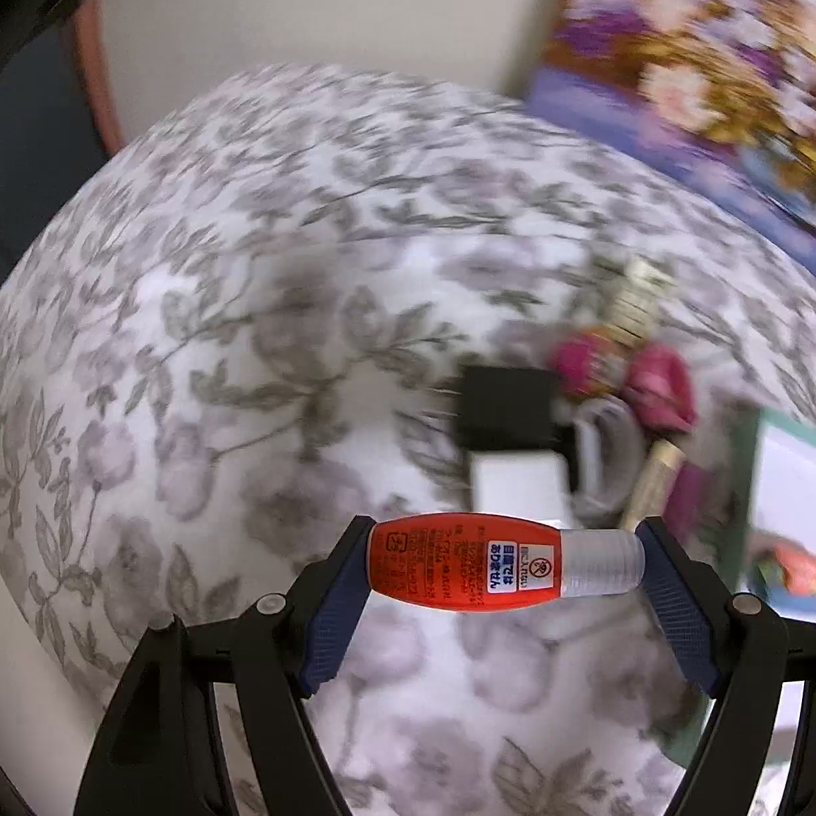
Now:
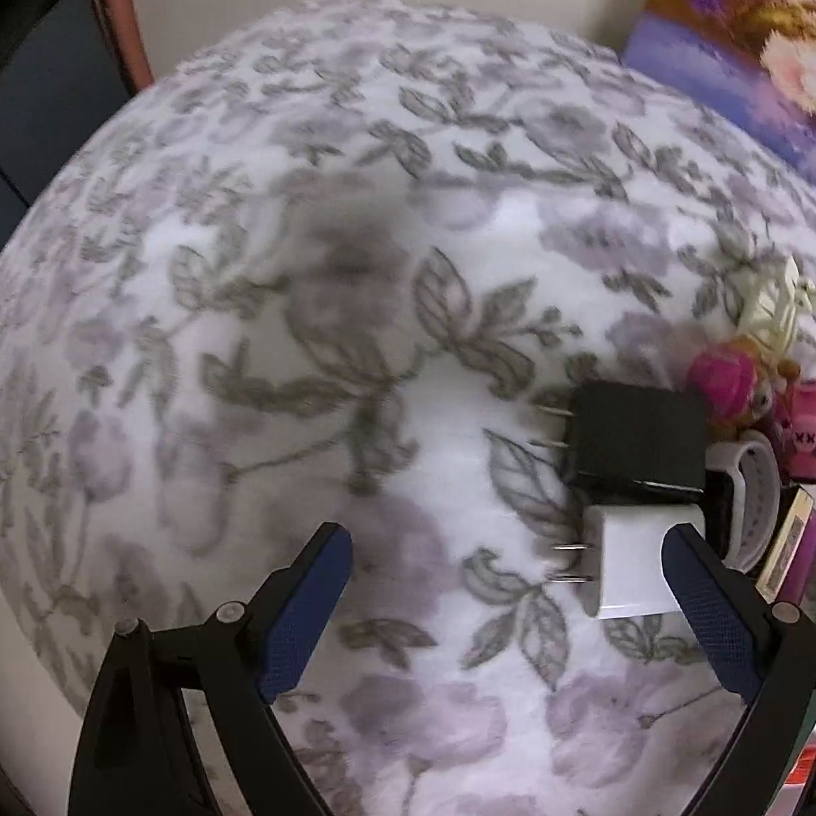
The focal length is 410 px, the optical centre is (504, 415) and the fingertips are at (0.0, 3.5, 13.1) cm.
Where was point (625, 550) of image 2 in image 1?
[499, 492]
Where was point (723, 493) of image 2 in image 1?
[574, 440]
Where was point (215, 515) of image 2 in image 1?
[201, 487]
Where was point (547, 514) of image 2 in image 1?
[442, 468]
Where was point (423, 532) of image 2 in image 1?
[353, 486]
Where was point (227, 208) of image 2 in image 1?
[205, 262]
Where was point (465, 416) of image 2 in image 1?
[381, 402]
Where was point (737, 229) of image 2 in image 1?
[609, 244]
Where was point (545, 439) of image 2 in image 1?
[439, 413]
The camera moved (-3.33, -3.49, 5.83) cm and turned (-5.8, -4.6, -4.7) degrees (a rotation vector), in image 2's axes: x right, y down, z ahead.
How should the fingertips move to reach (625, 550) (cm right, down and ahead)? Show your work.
Same point in image 1: (499, 492)
Lens distortion: too large to triangulate
Depth: about 13.4 cm
Right of the camera: about 4.2 cm
Down from the camera: about 4.8 cm
Offset = (right, down, depth) - fingertips = (4.2, 4.8, 13.4) - (0.0, 3.5, 13.1) = (4.2, 1.3, 0.3) cm
Between the fingers? maybe
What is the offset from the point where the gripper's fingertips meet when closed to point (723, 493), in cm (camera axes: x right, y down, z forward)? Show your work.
Same point in image 1: (574, 440)
Lens distortion: too large to triangulate
Depth: about 13.8 cm
Right of the camera: about 8.3 cm
Down from the camera: about 3.0 cm
Offset = (right, down, depth) - fingertips = (8.3, 3.0, 13.8) - (0.0, 3.5, 13.1) = (8.3, -0.5, 0.7) cm
Between the fingers? no
